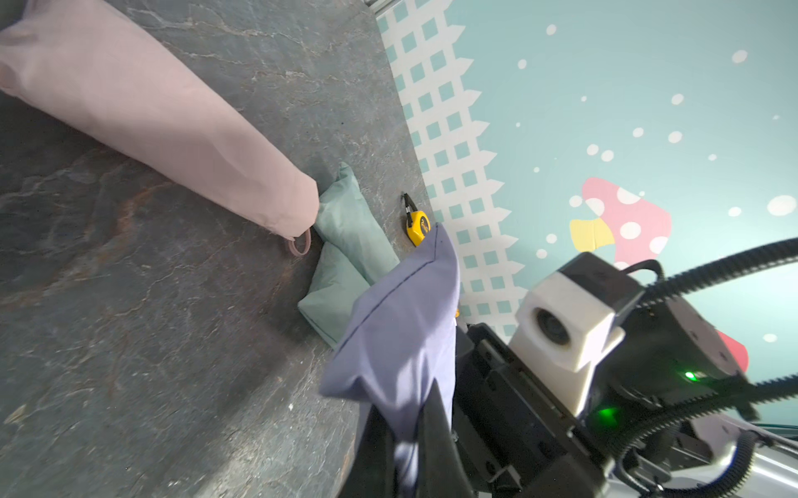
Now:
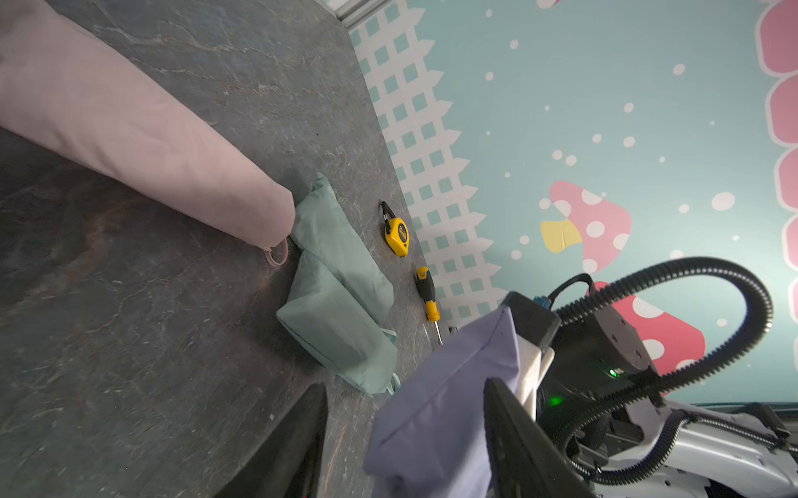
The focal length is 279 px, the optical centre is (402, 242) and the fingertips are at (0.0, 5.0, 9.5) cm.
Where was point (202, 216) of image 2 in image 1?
[226, 202]
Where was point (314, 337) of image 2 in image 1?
[334, 329]
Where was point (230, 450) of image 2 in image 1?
[250, 437]
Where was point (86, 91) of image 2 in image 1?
[116, 72]
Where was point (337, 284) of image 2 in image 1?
[358, 276]
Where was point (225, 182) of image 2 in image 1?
[250, 167]
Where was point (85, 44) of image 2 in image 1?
[118, 24]
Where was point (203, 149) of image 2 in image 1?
[229, 134]
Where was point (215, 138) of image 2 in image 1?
[241, 122]
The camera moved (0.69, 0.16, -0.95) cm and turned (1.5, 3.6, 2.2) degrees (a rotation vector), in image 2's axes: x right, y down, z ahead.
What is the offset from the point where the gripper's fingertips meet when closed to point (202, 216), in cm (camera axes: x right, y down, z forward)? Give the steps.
Match in image 1: (226, 202)
Lens distortion: small
Corrected for the turn = (226, 202) rotated by (-1.5, -3.6, -2.2) degrees = (200, 215)
Disparity in x = 200 − 202 = -2 px, too small to triangulate
Depth by eye ≈ 19.2 cm
Right of the camera ≈ -13.8 cm
Down from the camera ≈ -1.6 cm
From the fingertips = (right, down, depth) − fingertips = (-13.8, -1.6, 19.2) − (0.0, 5.0, 9.5) = (-13.8, -6.6, 9.7) cm
Between the fingers? no
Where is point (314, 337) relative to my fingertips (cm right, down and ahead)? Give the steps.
Match in image 1: (334, 329)
Lens distortion: small
Corrected for the turn = (334, 329) rotated by (-1.5, -3.6, -2.2) degrees = (318, 342)
Disparity in y = 342 − 337 = 5 px, too small to triangulate
Depth by eye ≈ 25.2 cm
Right of the camera ≈ -8.0 cm
Down from the camera ≈ 8.1 cm
From the fingertips = (right, down, depth) − fingertips = (-8.0, 8.1, 25.2) − (0.0, 5.0, 9.5) = (-8.0, 3.1, 15.7) cm
Between the fingers? no
